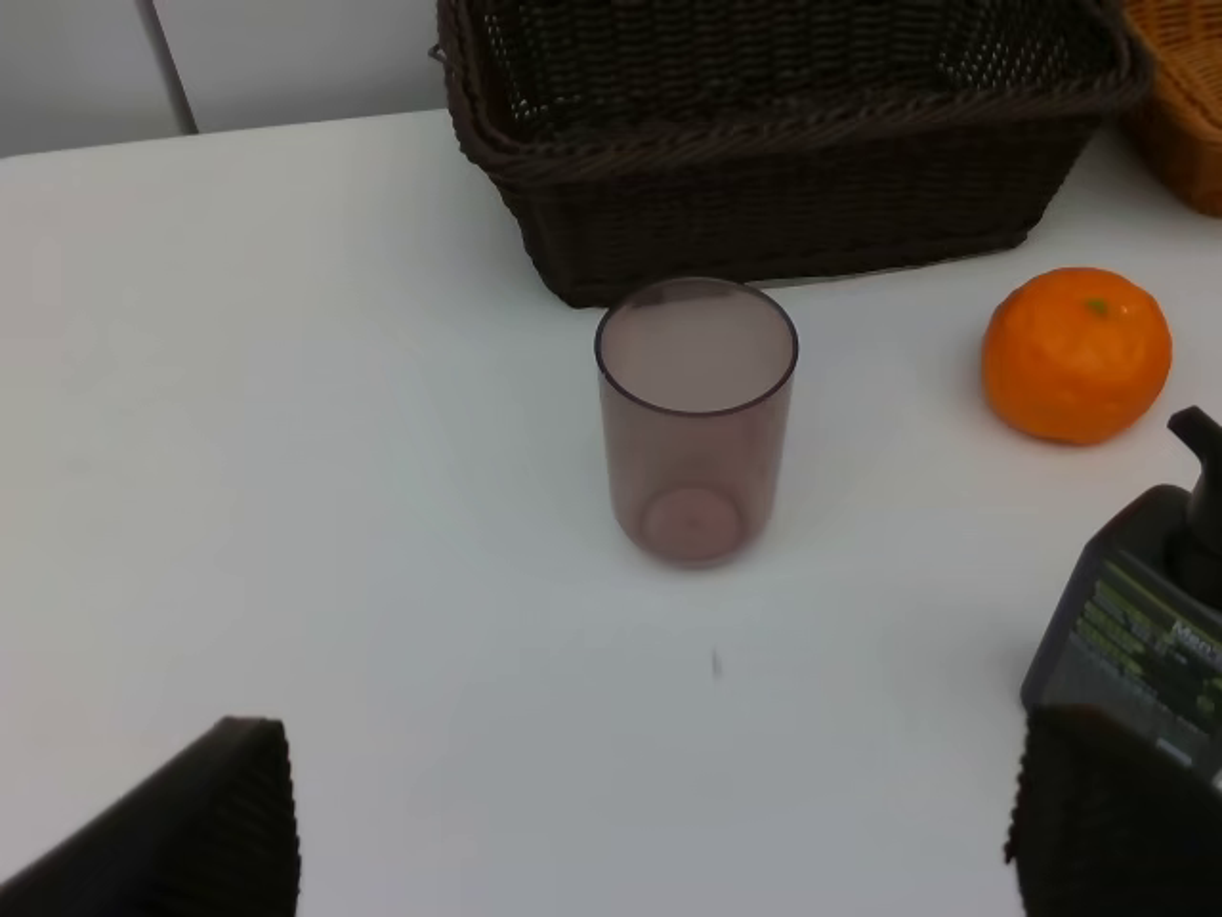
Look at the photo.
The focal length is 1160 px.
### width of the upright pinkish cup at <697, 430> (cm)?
6.4

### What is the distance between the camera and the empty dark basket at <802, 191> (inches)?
19.9

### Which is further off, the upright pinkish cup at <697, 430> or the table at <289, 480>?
table

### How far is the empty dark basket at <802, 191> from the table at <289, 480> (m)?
0.253

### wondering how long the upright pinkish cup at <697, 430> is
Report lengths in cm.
11.2

